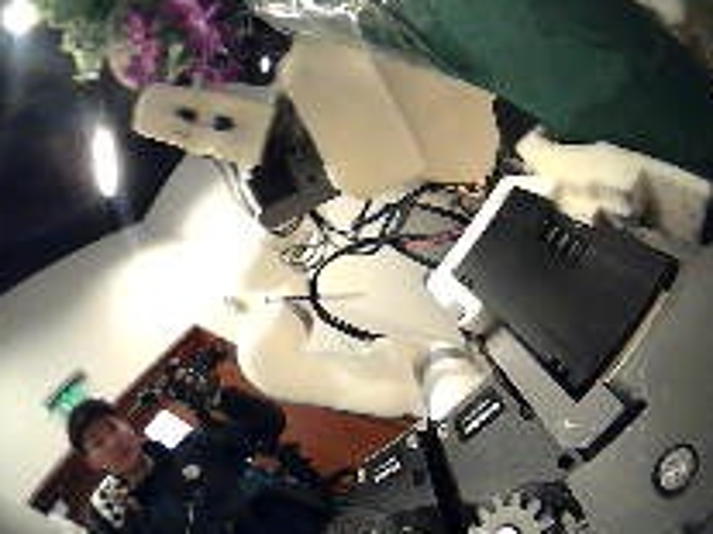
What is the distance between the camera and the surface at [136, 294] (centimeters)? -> Close to 158.8 cm.
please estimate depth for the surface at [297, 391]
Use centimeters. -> The camera is 36.4 cm from the surface at [297, 391].
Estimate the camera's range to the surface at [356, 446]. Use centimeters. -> It's roughly 146.2 cm from the lens.
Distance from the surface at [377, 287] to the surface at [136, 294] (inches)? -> Around 74.7 in.
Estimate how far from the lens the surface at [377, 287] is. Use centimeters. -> About 204.7 cm from the camera.
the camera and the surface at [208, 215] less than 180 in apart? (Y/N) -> Y.
